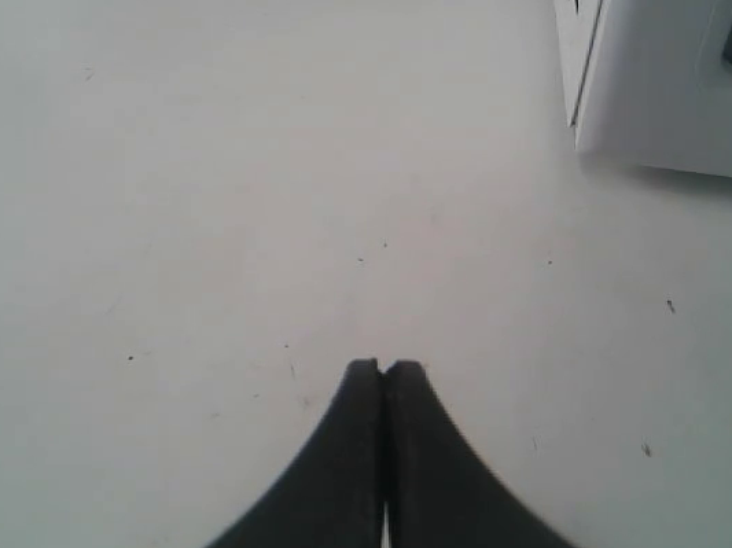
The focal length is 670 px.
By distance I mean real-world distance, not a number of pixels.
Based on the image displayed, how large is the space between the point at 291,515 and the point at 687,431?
0.225m

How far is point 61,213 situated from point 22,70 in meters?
0.164

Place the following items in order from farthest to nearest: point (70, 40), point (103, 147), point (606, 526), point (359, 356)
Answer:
point (70, 40) > point (103, 147) > point (359, 356) > point (606, 526)

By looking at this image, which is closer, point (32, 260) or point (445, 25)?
point (32, 260)

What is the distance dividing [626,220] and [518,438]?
5.61 inches

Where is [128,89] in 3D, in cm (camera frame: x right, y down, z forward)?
(-15.3, -11.8, 43.2)

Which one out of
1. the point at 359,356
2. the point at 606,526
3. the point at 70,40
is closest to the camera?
the point at 606,526

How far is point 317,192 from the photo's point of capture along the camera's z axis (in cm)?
35.8

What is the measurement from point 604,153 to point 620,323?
92 millimetres

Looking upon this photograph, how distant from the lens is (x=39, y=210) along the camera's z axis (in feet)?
1.146

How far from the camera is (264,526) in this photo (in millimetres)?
71

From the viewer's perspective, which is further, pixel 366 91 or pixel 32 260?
pixel 366 91

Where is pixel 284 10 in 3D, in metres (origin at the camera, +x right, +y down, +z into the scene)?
(-0.062, -0.203, 0.510)

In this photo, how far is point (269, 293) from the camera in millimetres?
307

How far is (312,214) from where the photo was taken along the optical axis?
13.59 inches

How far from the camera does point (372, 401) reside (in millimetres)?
100

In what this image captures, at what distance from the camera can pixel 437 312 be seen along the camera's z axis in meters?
0.298

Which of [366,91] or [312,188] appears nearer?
[312,188]

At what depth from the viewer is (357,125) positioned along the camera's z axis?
0.402m

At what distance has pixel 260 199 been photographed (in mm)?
353

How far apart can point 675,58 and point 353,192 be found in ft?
0.539

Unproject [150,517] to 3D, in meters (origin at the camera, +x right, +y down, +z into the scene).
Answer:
(-0.073, 0.082, 0.238)

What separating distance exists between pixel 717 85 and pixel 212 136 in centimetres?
26.6
